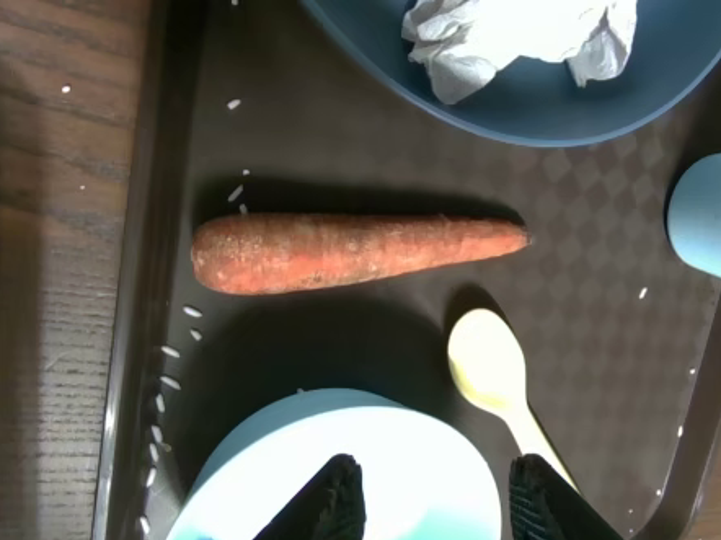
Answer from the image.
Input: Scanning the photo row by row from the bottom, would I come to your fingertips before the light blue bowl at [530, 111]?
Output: yes
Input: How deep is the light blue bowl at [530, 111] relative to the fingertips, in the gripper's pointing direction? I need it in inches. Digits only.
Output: 5.0
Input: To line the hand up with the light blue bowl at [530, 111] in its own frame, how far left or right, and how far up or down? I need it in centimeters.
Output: right: 3.6, up: 4.8
